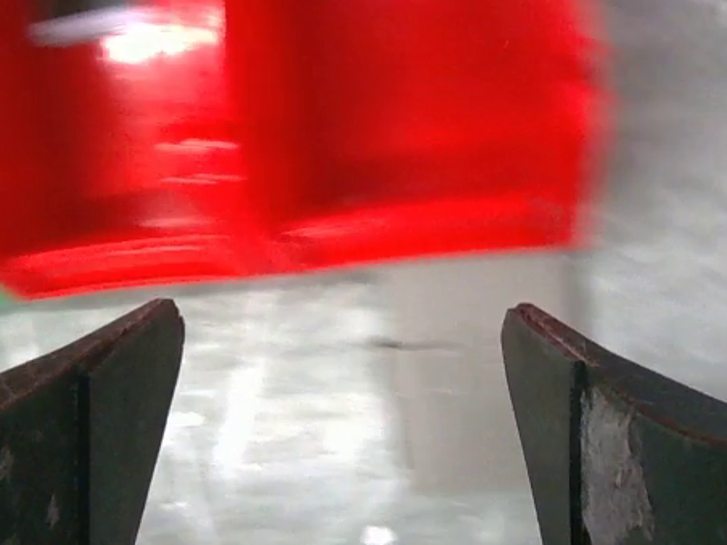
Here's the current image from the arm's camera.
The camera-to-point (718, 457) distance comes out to 63mm.
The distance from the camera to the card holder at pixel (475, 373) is 276mm.
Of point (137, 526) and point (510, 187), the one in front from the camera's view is point (137, 526).
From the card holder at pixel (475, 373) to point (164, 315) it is 166mm.
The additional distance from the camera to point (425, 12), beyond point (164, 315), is 110mm.
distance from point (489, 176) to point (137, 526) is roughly 187mm
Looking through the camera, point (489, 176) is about 260mm away.
